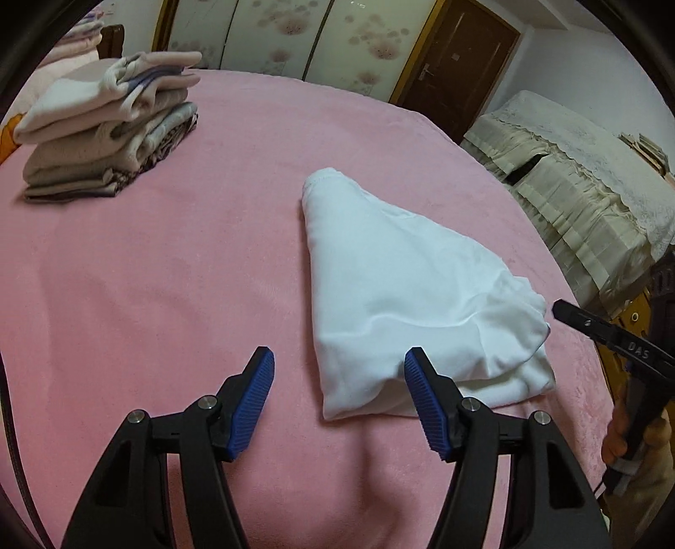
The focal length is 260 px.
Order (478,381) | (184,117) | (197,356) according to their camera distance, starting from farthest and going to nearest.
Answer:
(184,117) > (478,381) > (197,356)

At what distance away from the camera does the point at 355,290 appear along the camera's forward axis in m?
0.163

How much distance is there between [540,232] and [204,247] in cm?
126.5

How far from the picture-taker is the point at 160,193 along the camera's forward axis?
233mm

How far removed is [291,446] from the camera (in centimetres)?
13.2

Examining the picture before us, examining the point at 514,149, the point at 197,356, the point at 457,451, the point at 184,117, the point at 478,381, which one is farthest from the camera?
the point at 514,149

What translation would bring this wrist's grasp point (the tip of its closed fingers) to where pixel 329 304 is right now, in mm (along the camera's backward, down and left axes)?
(-27, -24, 4)

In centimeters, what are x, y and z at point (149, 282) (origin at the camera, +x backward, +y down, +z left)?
(-16.9, -0.3, 14.9)

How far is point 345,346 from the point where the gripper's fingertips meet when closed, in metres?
0.009

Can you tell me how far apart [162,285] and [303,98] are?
82.6 centimetres

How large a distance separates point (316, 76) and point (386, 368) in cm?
218.7

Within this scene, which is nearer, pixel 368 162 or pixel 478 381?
pixel 478 381

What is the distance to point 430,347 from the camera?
0.475ft

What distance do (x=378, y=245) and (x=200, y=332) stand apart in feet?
0.476

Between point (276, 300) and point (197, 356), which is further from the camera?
point (276, 300)

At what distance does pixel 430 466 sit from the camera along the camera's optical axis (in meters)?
0.143

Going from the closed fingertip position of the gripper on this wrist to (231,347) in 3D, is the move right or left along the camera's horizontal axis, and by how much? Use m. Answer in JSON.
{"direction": "left", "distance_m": 0.069}

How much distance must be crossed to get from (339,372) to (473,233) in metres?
0.358

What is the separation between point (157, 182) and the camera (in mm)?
242

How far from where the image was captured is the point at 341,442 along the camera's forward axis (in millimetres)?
142

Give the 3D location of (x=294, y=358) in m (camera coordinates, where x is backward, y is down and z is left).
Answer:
(-0.169, 0.048, 0.028)

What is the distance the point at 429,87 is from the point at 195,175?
9.282ft

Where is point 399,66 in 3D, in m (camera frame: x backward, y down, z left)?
(-1.438, -1.700, -0.496)

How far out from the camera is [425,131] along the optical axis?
2.801 ft

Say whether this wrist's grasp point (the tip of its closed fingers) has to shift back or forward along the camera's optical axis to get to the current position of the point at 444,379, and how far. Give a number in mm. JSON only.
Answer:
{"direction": "back", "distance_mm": 38}

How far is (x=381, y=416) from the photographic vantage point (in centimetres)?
15.9

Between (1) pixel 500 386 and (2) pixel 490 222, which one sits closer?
(1) pixel 500 386
